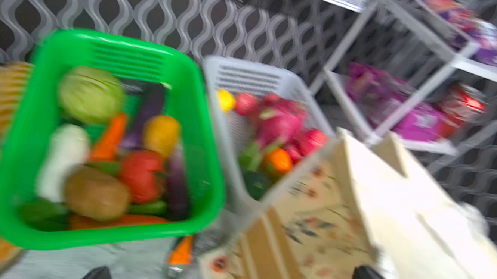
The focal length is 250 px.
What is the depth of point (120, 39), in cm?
48.4
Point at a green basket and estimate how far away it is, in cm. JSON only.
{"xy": [133, 59], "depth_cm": 50.8}
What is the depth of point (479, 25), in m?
0.37
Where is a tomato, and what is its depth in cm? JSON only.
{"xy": [141, 169], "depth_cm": 35.8}
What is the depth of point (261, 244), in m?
0.30
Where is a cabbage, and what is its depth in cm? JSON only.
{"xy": [91, 96], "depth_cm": 39.9}
